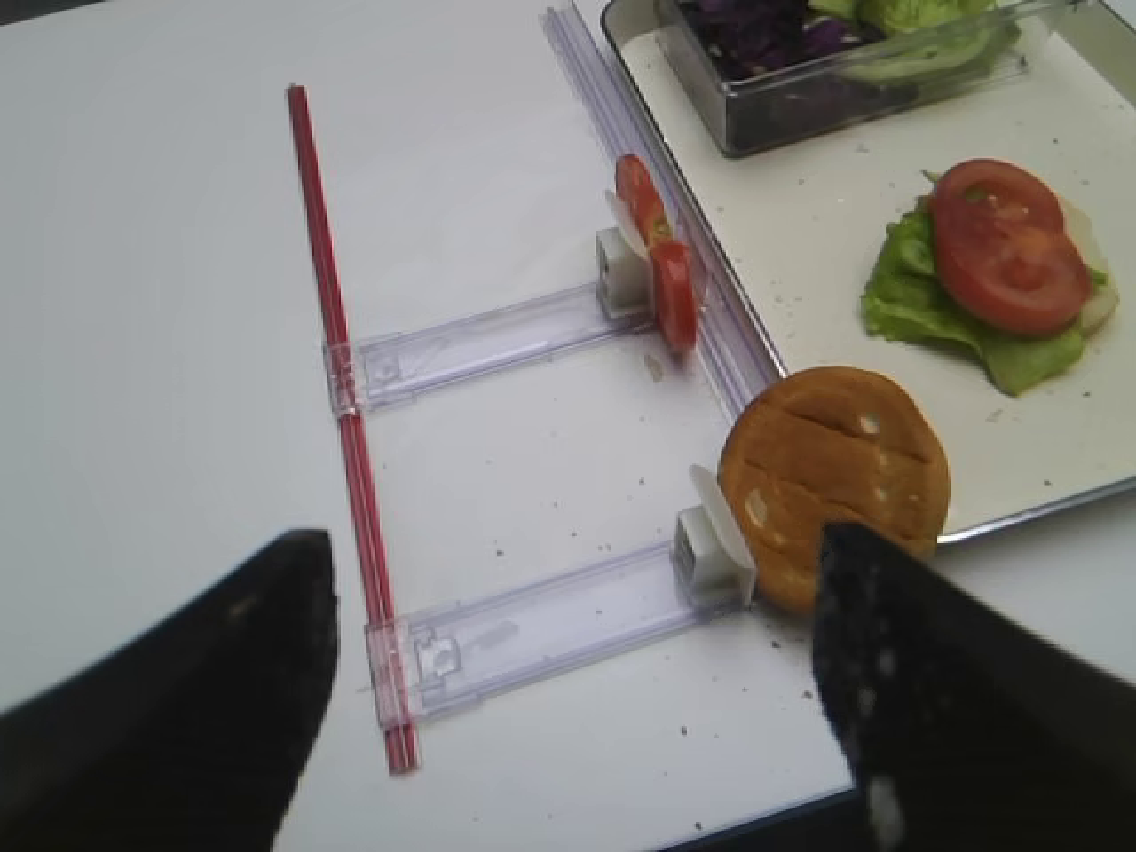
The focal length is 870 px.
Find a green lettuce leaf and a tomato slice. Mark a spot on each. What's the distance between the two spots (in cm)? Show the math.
Green lettuce leaf: at (906, 302), depth ≈ 38.2 cm
Tomato slice: at (1007, 261), depth ≈ 36.2 cm
Gap in the image plane ≈ 3.7 cm
Depth gap = 38.2 − 36.2 = 2.0 cm
Total distance = √(gap in the image plane² + depth gap²) = √(3.7² + 2.0²) = 4.2 cm
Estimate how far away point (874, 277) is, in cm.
39.3
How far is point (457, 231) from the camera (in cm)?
45.3
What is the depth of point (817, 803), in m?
0.293
